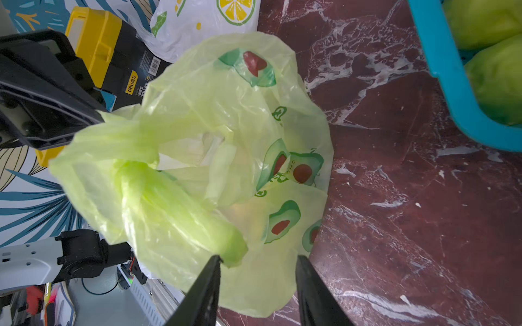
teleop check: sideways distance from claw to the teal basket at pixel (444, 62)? right by 5.4in
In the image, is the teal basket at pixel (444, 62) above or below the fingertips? above
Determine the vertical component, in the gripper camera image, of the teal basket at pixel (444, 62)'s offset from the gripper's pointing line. up by 3.5in
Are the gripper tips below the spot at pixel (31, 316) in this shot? no
